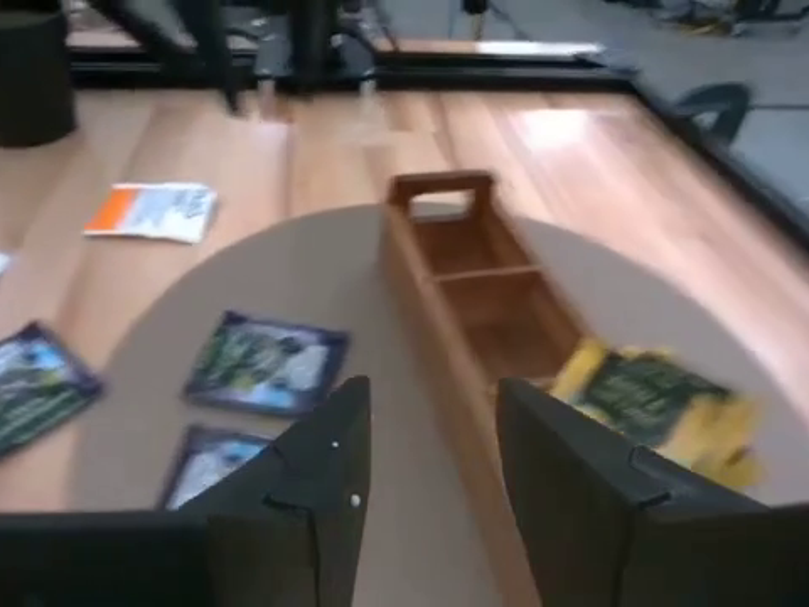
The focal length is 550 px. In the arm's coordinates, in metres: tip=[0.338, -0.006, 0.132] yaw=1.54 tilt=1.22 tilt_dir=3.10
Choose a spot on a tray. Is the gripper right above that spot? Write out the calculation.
Tray: pixel (479, 277)
Spot straight below the gripper: below the image
Offset right in the image ≈ 0.039 m
Offset up in the image ≈ 0.160 m
Image right, in the arm's axes = (cos(yaw), sin(yaw)) = (cos(1.54), sin(1.54)) = (0.031, 1.000)
Image up, in the arm's axes = (-sin(yaw), cos(yaw)) = (-1.000, 0.031)
Move = offset right × image right + offset up × image up = 0.039 × (0.031, 1.000) + 0.160 × (-1.000, 0.031) = (-0.159, 0.044) m
New position = tip + move = (0.338, -0.006) + (-0.159, 0.044) = (0.179, 0.038) m
Length of the move = √((-0.159)² + 0.044²) = 0.165 m
Lined up (within 0.02 m)? 0.165 ≥ 0.02, so no
